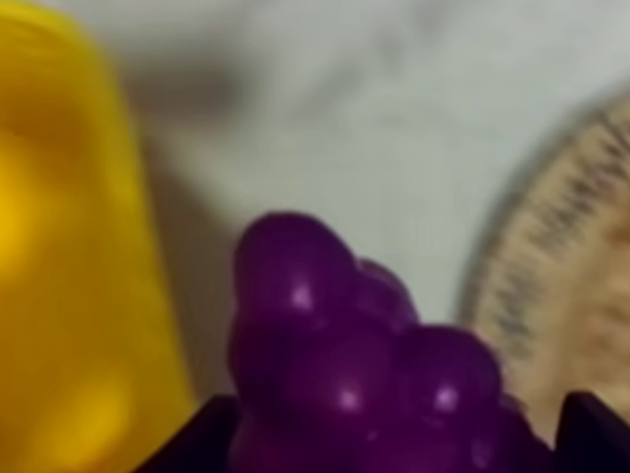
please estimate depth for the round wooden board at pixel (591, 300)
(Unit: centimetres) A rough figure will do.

Looks like 33 centimetres.

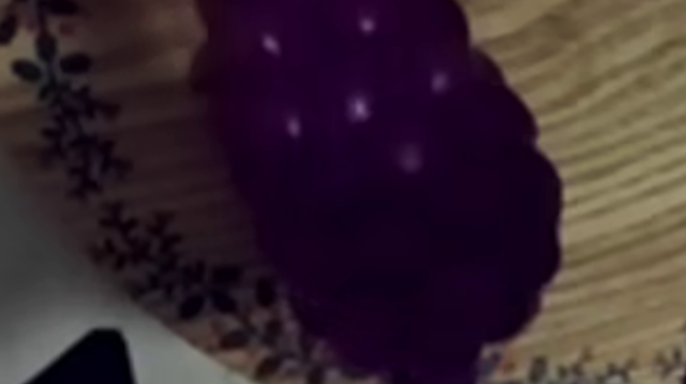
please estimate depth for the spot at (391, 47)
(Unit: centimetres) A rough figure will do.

Looks like 19 centimetres.

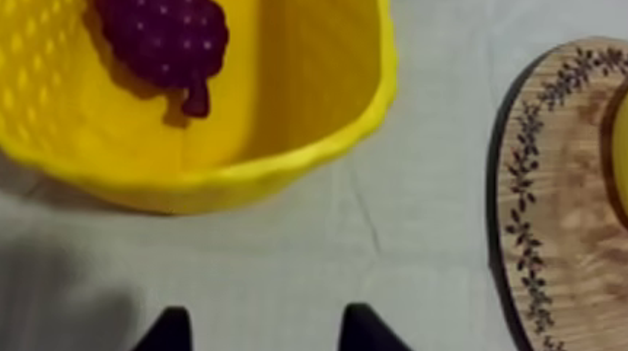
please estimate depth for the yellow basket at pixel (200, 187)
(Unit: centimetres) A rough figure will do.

Looks like 21 centimetres.

